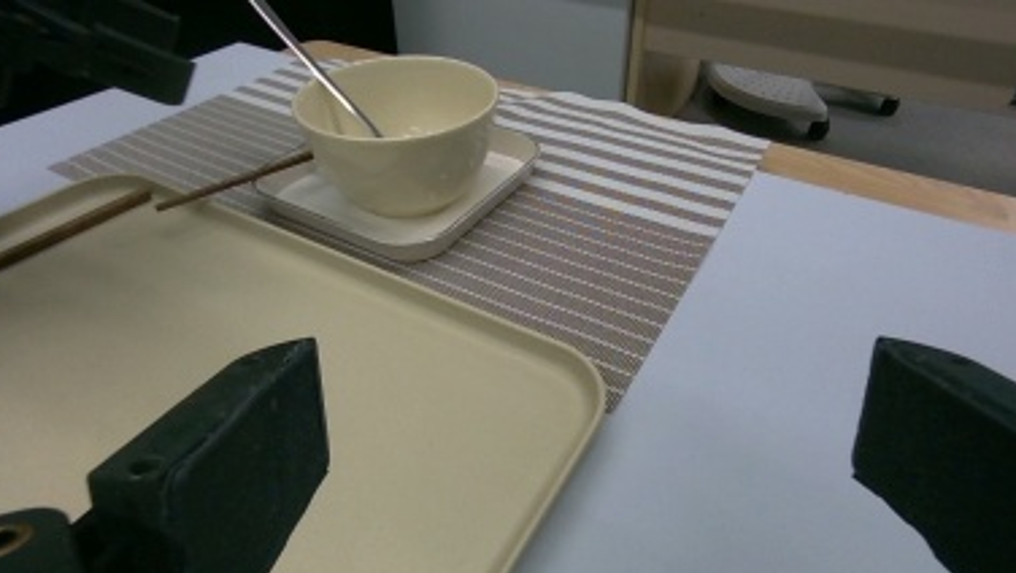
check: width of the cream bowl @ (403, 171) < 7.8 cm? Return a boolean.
False
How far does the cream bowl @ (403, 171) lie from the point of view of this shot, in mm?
Around 325 mm.
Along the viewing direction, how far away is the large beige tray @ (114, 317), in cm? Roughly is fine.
Around 30 cm.
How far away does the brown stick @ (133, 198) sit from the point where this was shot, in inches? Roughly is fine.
Around 15 in.
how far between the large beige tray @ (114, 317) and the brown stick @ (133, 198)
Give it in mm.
Around 114 mm.
